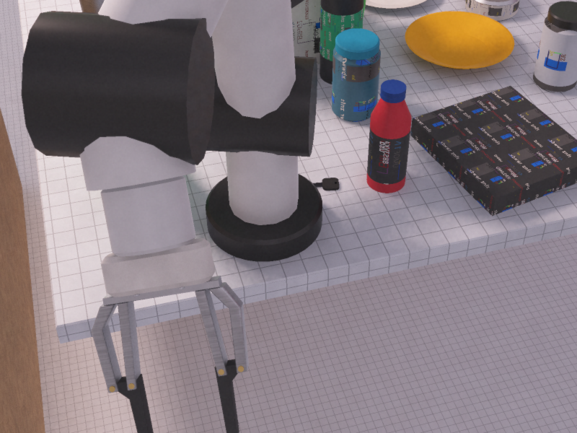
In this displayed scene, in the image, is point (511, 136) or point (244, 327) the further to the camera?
point (511, 136)

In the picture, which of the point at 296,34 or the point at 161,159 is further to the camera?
the point at 296,34

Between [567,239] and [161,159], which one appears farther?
[567,239]

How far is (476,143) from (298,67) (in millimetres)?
328

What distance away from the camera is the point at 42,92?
24.35 inches

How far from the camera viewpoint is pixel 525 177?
1.111 metres

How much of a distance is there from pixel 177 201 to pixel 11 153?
1.556 metres

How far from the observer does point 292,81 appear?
0.919 metres

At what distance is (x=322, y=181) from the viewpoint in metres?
1.150

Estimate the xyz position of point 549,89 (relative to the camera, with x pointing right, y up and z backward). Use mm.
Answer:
(373, 181, -1287)

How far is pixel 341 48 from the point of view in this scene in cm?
117.6

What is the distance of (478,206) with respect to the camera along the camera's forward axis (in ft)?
3.667

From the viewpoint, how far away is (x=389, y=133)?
1.074 m

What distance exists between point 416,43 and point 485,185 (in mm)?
355

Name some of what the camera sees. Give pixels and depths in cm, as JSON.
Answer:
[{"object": "key", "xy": [328, 184], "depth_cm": 114.6}, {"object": "bottle", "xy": [389, 139], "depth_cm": 107.9}]

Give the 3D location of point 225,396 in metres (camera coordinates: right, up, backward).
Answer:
(-0.048, -0.136, -0.683)

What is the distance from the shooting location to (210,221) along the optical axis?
1055mm

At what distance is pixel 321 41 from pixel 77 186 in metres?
0.404
